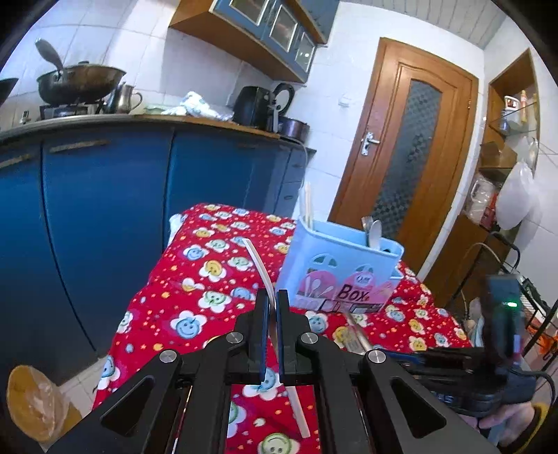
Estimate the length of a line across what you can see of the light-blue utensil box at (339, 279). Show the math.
True size ≈ 12.7 cm
Opposite edges: (331, 311), (353, 228)
Apparent size = √((353 - 331)² + (311 - 228)²) = 86 px
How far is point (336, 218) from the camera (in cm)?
159.6
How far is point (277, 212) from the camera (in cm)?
147.7
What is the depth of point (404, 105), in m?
1.11
